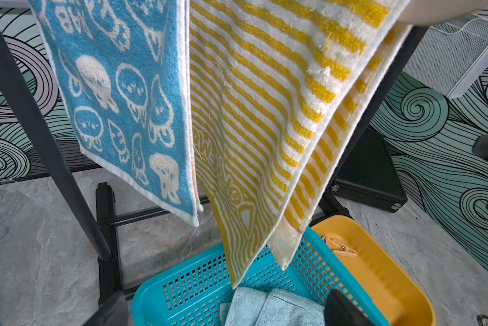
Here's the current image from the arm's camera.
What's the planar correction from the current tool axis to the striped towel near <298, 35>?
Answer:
right by 5.3 centimetres / up by 9.2 centimetres
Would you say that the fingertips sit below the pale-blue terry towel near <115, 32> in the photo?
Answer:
yes
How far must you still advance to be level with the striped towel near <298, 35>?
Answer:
13.1 centimetres
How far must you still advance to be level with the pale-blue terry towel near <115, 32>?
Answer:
17.4 centimetres
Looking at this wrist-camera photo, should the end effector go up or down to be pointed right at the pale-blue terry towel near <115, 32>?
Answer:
up
